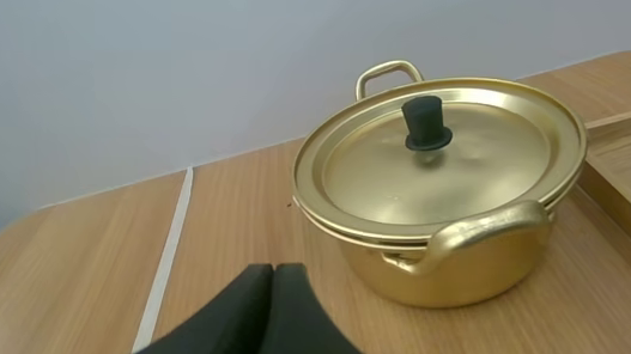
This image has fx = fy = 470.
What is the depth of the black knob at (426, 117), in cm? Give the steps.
Actual span: about 3.2 cm
Edges: (424, 95), (430, 150)
Apparent span = sqrt((430 - 424)^2 + (150 - 95)^2) = 55 px
Distance from the camera = focal length * actual span / apparent span = 470 * 3.2 / 55 = 27.3 cm
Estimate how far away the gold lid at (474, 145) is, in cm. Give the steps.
Actual span: about 17.0 cm
Edges: (295, 199), (575, 115)
Apparent span = sqrt((575 - 295)^2 + (199 - 115)^2) = 292 px
Distance from the camera = focal length * actual span / apparent span = 470 * 17.0 / 292 = 27.4 cm
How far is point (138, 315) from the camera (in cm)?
33.3
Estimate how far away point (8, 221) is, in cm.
52.3
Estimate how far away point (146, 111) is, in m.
0.47
